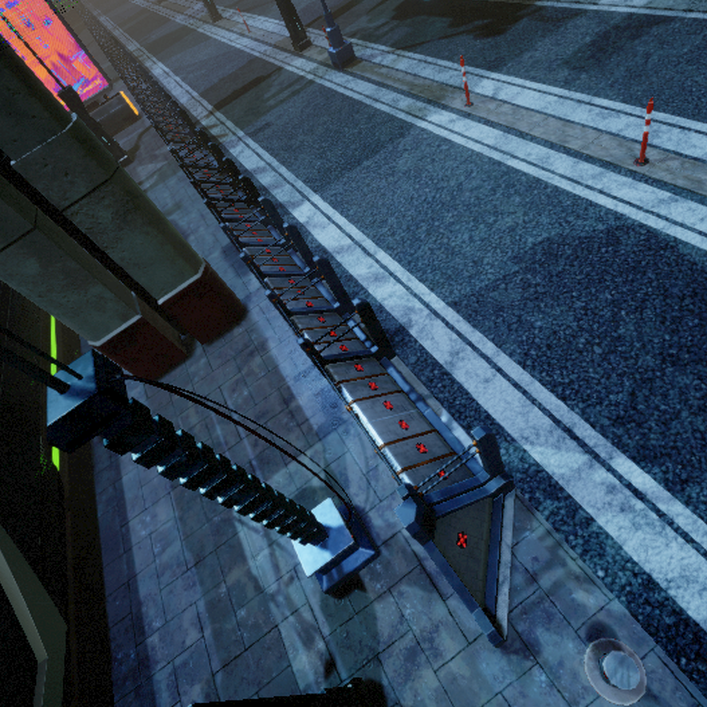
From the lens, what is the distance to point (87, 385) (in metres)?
2.20

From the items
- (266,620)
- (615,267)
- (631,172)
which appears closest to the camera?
(266,620)

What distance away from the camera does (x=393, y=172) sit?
9.03 m

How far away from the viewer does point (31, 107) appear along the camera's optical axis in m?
5.10

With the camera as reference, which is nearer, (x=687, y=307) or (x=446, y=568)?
(x=446, y=568)

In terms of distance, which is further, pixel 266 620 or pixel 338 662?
pixel 266 620

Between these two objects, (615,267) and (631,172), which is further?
(631,172)

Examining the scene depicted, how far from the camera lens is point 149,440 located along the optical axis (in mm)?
2589

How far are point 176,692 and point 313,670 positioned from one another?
1.63 meters

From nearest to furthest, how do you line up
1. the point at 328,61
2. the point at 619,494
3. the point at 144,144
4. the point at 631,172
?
1. the point at 619,494
2. the point at 631,172
3. the point at 328,61
4. the point at 144,144

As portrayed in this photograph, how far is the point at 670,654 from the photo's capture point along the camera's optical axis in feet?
10.9

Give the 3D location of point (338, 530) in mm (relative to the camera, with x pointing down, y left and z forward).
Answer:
(1828, 142, 4398)

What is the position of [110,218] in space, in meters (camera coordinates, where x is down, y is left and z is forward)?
(-1.83, 3.27, 6.05)

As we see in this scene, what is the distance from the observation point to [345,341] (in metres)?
6.11

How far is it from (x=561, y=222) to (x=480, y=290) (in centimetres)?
171

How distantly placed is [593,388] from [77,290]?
7.03 meters

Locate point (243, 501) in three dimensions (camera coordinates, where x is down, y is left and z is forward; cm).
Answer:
(115, 85, 336)

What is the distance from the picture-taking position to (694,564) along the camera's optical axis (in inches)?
141

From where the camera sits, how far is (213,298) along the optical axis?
24.3 feet

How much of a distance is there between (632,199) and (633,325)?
237 centimetres

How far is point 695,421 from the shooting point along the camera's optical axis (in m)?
4.22

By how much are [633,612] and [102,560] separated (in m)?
6.44

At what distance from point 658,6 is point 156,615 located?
1432 cm
